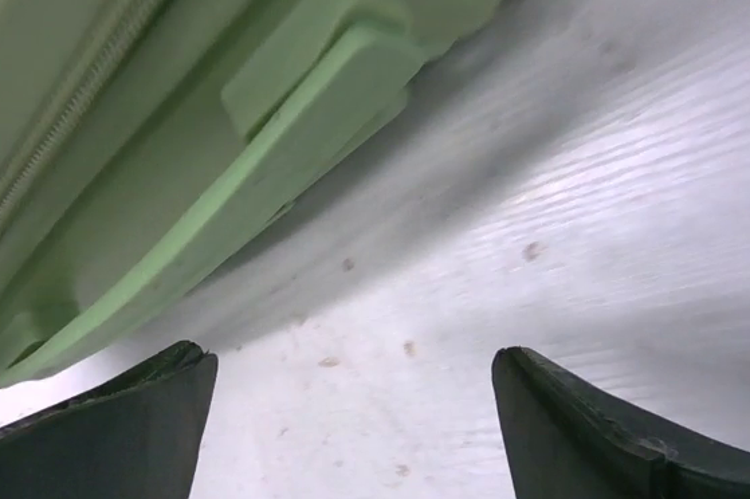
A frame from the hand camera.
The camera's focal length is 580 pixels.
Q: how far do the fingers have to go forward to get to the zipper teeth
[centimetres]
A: 2.5
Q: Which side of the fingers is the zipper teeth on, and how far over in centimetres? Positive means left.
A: 4.3
